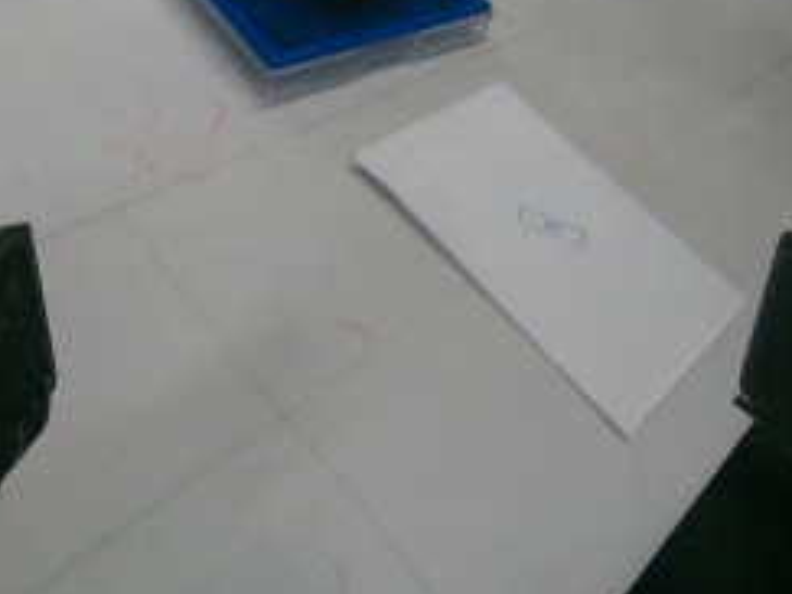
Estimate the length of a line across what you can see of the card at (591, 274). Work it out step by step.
Real span ≈ 14.8 cm
Edges: (433, 115), (686, 369)
Span in the image = √((686 − 433)² + (369 − 115)²) = 359 px
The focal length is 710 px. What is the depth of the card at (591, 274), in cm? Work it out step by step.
Depth = focal length × real span ÷ span in the image = 710 × 14.8 ÷ 359 = 29.3 cm
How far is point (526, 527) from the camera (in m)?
0.219
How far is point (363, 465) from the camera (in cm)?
21.4
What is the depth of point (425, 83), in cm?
32.2
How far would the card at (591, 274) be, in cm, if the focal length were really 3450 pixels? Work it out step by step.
Depth = focal length × real span ÷ span in the image = 3450 × 14.8 ÷ 359 = 142.2 cm
